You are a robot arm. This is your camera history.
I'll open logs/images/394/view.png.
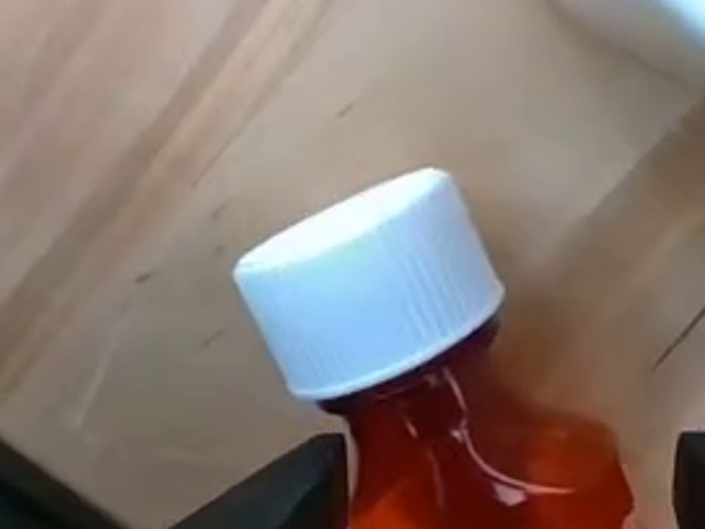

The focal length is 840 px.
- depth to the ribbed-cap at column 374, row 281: 3.8in
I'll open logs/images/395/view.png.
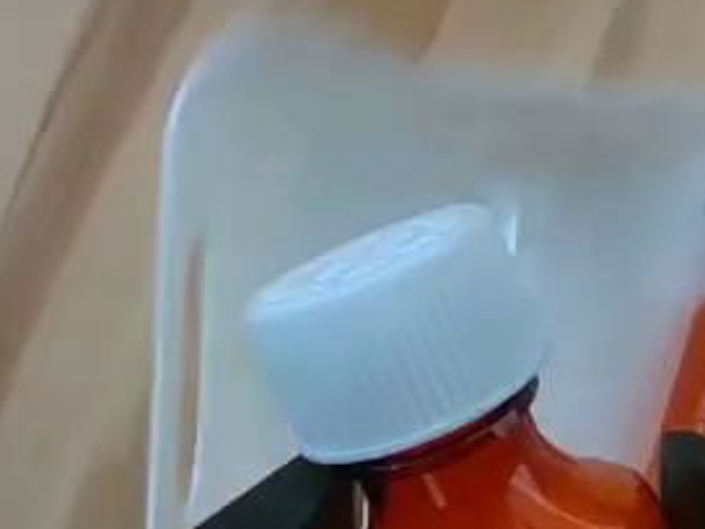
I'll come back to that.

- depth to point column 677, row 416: 8.7in
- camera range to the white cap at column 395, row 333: 3.4in
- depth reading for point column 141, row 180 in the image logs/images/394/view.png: 4.9in
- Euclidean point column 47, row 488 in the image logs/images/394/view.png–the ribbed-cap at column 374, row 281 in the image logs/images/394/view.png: 2.8in
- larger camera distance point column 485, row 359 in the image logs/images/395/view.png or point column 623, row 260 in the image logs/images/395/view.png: point column 623, row 260 in the image logs/images/395/view.png
